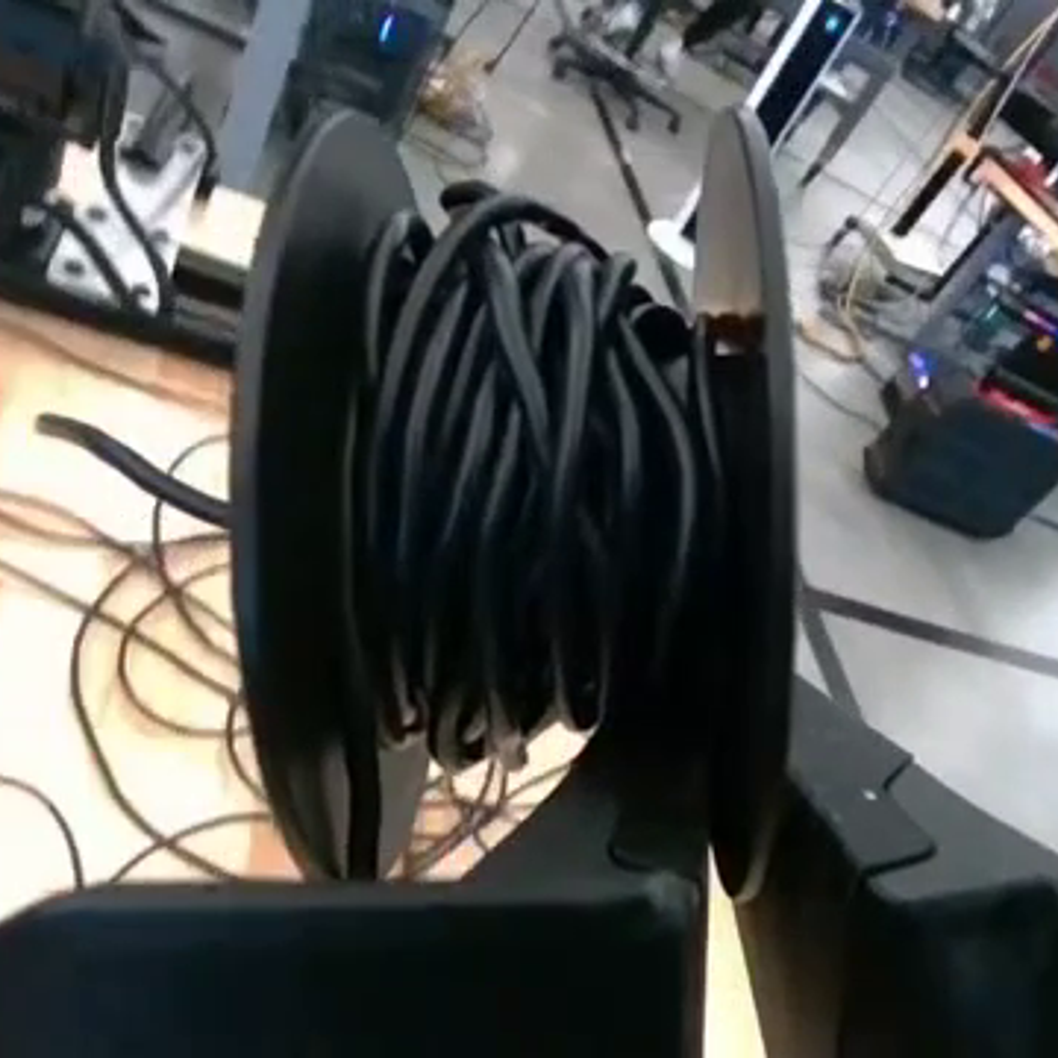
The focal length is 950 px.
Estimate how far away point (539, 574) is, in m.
0.085
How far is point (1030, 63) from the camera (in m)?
3.294
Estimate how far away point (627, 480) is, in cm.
8.5
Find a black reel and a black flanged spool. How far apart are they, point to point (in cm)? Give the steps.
Black reel: at (512, 504), depth ≈ 8.5 cm
Black flanged spool: at (283, 468), depth ≈ 7.8 cm
Gap in the image plane ≈ 1.8 cm
Depth gap = 8.5 - 7.8 = 0.7 cm
Total distance = sqrt(gap in the image plane^2 + depth gap^2) = sqrt(1.8^2 + 0.7^2) = 1.9 cm
